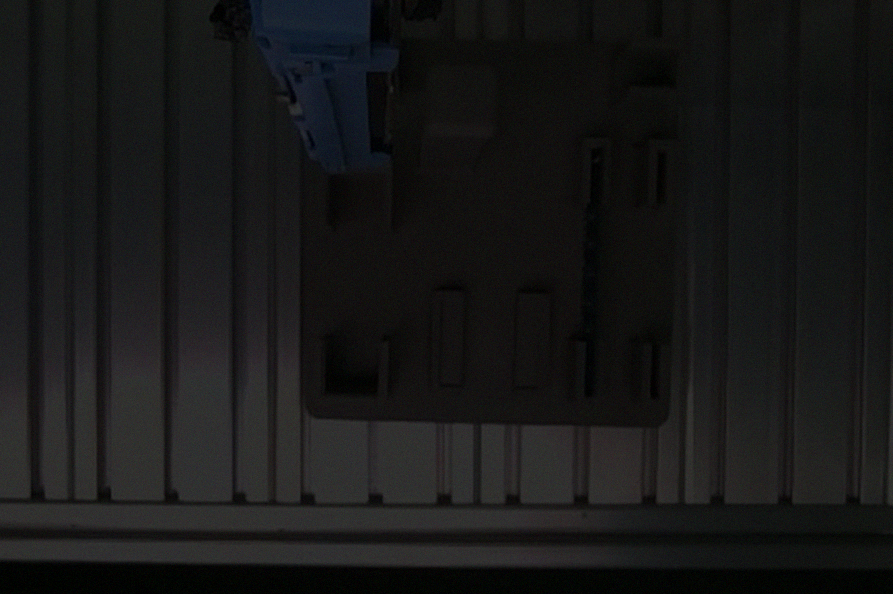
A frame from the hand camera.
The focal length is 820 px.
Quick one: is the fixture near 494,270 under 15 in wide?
yes
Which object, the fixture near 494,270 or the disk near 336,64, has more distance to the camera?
fixture
